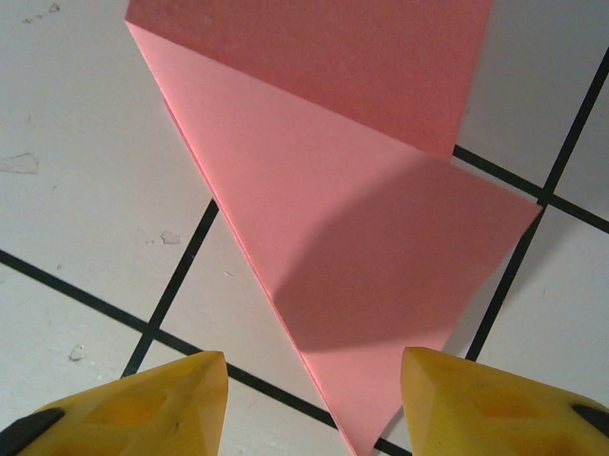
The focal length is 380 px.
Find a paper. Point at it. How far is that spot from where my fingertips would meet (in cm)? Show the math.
Where the fingertips would meet: at (312, 370), depth: about 9.3 cm
Paper: at (371, 239), depth: about 12.3 cm
Ahead = object depth - fingertip depth = 12.3 - 9.3 = 3.0 cm
Right of the fingertips: about 2.0 cm
Down from the fingertips: about -3.2 cm
Distance = sqrt(ahead^2 + right^2 + down^2) = sqrt(3.0^2 + 2.0^2 + (-3.2)^2) = 4.8 cm
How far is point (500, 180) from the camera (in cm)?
12.8
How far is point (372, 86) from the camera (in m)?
0.123
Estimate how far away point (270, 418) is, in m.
0.123
